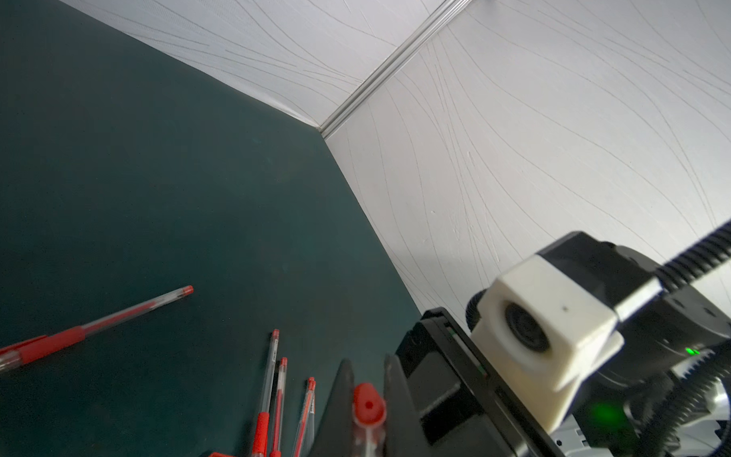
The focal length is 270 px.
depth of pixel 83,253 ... 21.8 centimeters
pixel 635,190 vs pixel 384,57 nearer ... pixel 635,190
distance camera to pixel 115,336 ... 20.8 centimeters
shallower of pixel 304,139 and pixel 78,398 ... pixel 78,398
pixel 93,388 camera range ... 18.5 centimeters
